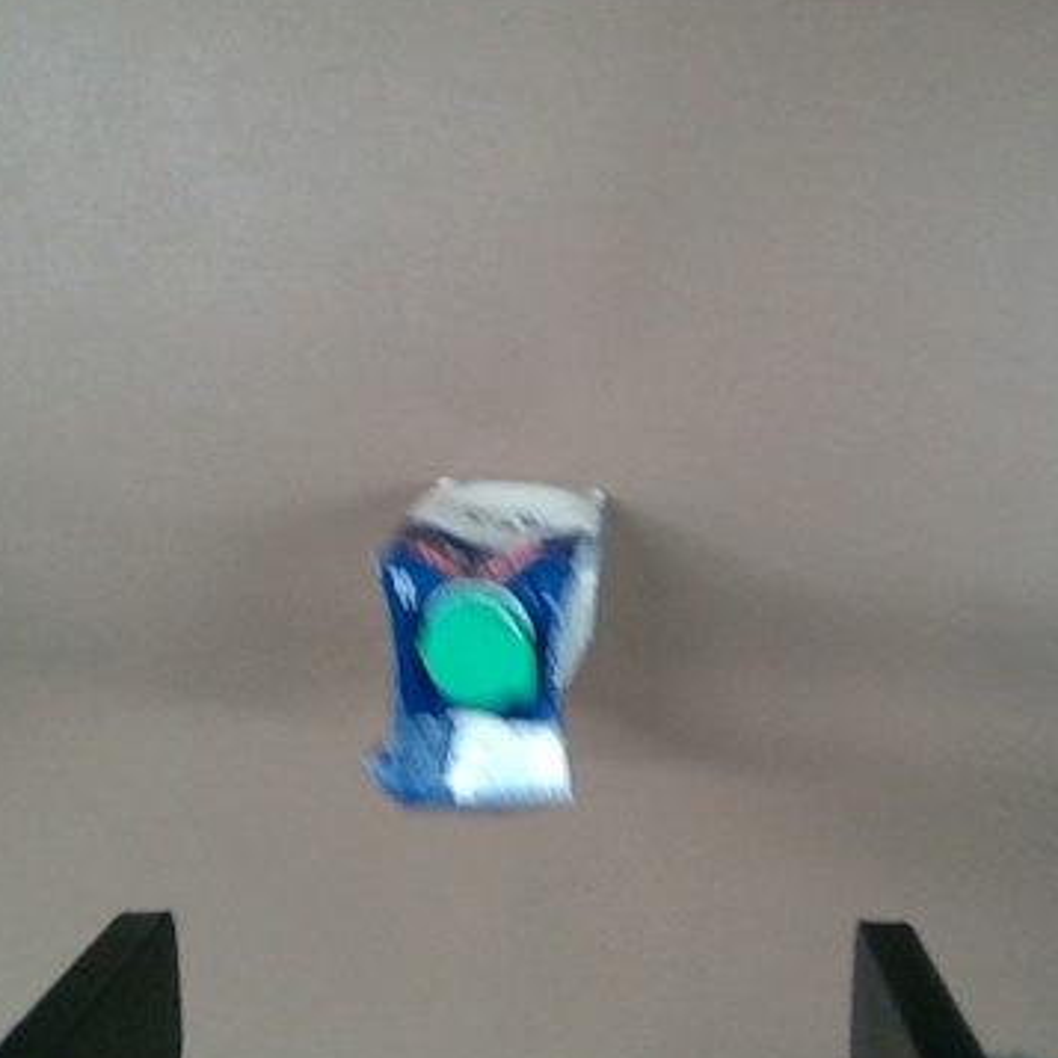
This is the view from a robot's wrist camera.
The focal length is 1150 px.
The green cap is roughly 33 millimetres across.
